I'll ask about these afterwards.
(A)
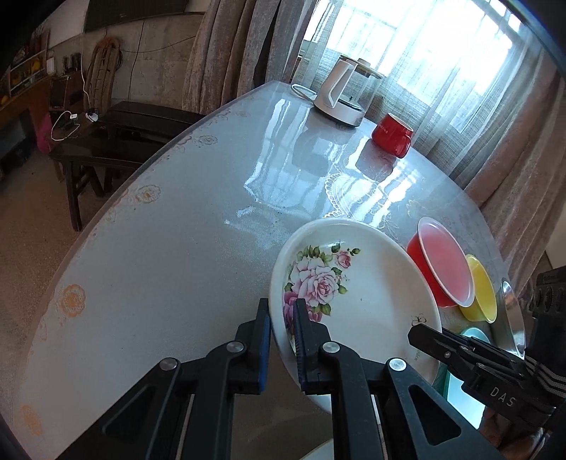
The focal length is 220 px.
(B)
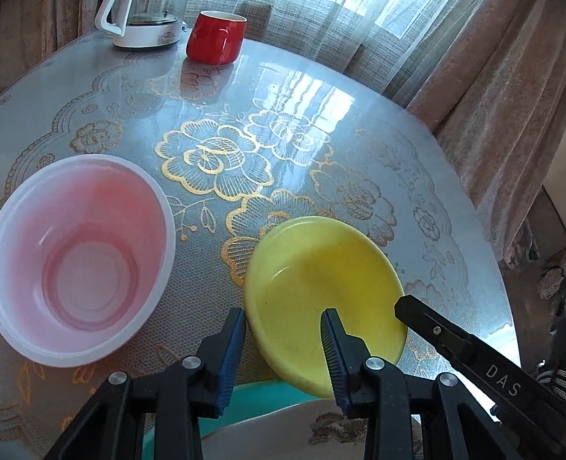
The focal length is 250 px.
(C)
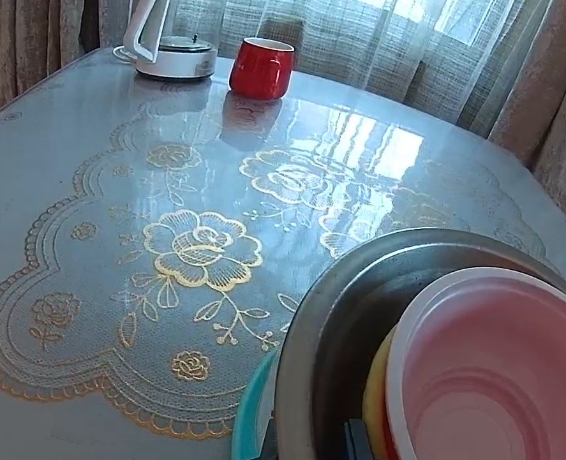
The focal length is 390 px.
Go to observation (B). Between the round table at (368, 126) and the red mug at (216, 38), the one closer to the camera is the red mug.
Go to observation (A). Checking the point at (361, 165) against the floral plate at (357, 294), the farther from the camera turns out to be the point at (361, 165).
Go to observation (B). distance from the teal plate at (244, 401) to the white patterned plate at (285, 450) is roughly 3.9 cm
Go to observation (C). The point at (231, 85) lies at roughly 57.7 cm from the camera.
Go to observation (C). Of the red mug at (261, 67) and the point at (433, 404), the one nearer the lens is the point at (433, 404).
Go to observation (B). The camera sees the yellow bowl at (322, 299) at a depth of 17.5 cm.
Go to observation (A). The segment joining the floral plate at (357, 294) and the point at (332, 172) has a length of 19.9 cm.
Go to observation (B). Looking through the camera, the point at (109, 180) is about 12.1 cm away.
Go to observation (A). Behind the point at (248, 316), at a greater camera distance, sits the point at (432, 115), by 51.3 cm.
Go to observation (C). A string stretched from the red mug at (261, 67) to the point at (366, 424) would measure 53.6 cm.
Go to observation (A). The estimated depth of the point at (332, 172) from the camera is 29.8 cm.
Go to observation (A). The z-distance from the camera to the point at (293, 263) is 14.3 cm.
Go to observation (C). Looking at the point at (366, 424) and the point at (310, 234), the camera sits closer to the point at (366, 424).
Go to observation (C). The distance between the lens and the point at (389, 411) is 9.1 cm.
